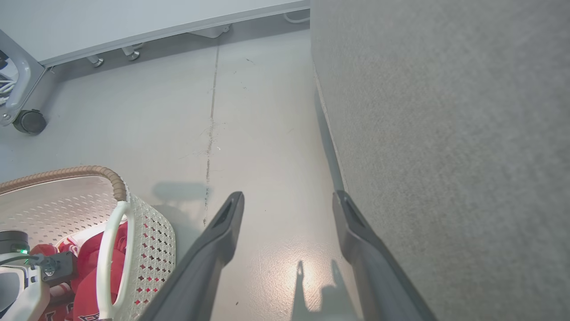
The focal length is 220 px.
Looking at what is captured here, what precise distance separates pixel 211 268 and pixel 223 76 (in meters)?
0.541

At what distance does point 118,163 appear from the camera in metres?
0.454

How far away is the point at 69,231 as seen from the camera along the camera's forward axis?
362 millimetres

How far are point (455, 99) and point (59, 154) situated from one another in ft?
2.316

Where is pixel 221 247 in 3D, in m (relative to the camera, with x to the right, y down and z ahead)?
(-0.021, 0.030, 0.077)

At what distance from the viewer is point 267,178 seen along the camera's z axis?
0.395m

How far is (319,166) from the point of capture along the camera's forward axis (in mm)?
394

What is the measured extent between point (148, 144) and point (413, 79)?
0.502 metres

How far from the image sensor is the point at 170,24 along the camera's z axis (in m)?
0.541

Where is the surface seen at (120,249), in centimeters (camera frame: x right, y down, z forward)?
(-22.5, 12.4, 30.1)

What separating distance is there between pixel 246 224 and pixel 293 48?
44.3cm

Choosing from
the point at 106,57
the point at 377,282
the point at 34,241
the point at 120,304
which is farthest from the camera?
the point at 106,57

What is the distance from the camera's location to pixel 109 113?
532 mm

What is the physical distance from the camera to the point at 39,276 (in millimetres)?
232

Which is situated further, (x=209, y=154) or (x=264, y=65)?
(x=264, y=65)

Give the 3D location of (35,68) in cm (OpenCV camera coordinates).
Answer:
(-64.6, -23.9, 54.3)

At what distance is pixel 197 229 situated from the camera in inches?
14.46

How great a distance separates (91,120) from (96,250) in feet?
1.227

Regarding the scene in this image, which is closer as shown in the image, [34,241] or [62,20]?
[34,241]

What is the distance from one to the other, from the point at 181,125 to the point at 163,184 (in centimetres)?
13.7

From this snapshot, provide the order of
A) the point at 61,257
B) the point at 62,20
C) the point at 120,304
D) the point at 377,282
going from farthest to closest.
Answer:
the point at 62,20 > the point at 61,257 > the point at 120,304 > the point at 377,282

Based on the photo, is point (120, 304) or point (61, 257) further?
point (61, 257)

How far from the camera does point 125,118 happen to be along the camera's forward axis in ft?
1.690
